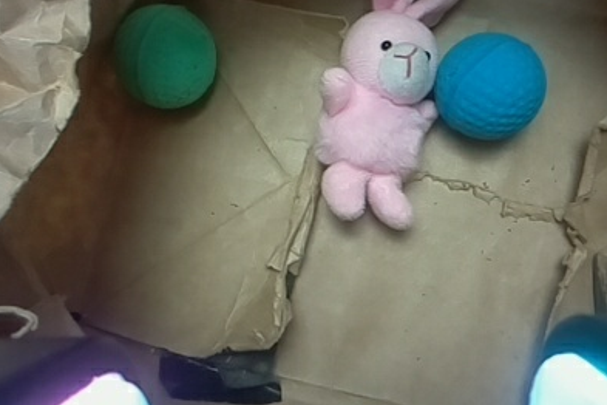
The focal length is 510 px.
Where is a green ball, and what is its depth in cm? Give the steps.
Pixel: (164, 47)
Edges: (116, 57), (215, 57)
Span in pixels = 215 - 116 = 99 px
Actual span: about 3.9 cm
Depth = focal length * actual span / span in pixels = 510 * 3.9 / 99 = 20.1 cm
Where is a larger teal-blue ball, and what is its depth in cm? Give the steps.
Pixel: (490, 85)
Edges: (436, 86), (545, 86)
Span in pixels = 545 - 436 = 109 px
Actual span: about 4.0 cm
Depth = focal length * actual span / span in pixels = 510 * 4.0 / 109 = 18.7 cm
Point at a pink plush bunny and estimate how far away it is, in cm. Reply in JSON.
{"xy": [377, 116], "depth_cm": 18.6}
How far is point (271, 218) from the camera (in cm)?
21.6
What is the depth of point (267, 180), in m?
0.219
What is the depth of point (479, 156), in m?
0.215
